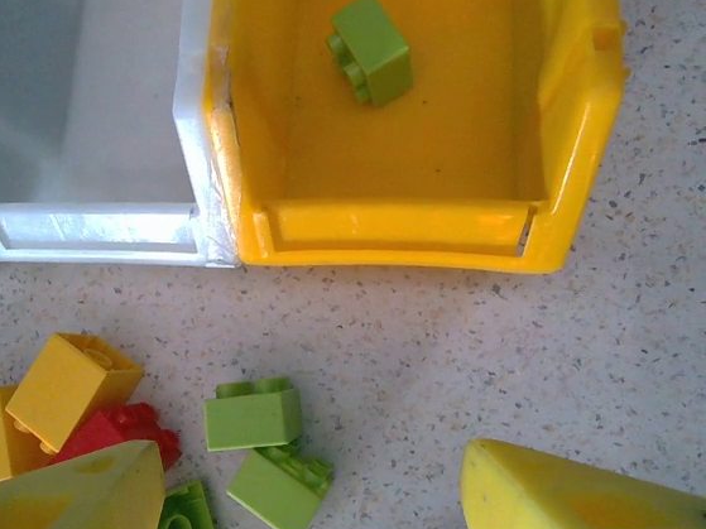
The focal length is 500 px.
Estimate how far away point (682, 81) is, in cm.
20.4
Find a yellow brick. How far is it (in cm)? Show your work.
Position in the image: (78, 375)
Edge pixels: (39, 437), (106, 344)
Span in pixels = √((106 - 39)² + (437 - 344)²) = 115 px
Actual span ≈ 4.8 cm
Distance from the camera = focal length · actual span / span in pixels = 500 · 4.8 / 115 = 20.9 cm
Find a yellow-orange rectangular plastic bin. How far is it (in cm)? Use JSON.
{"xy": [466, 173], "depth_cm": 21.2}
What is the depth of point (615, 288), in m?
0.197
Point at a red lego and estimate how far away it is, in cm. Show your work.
Position in the image: (134, 422)
Edge pixels: (74, 432), (178, 438)
Span in pixels = √((178 - 74)² + (438 - 432)²) = 104 px
Actual span ≈ 4.3 cm
Distance from the camera = focal length · actual span / span in pixels = 500 · 4.3 / 104 = 20.7 cm
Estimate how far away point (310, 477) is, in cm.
18.2
